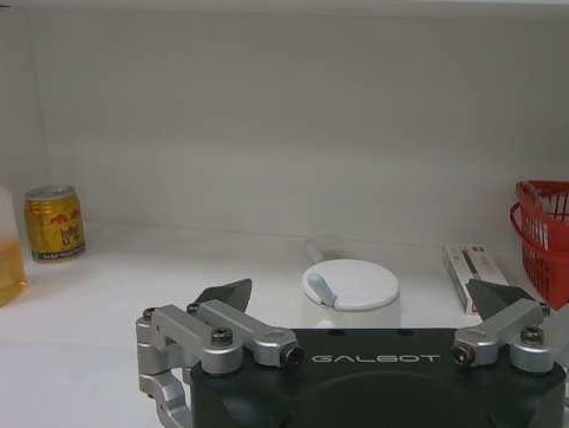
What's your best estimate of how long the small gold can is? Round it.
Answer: ~10 cm
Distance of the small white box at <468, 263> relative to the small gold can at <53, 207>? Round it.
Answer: ~54 cm
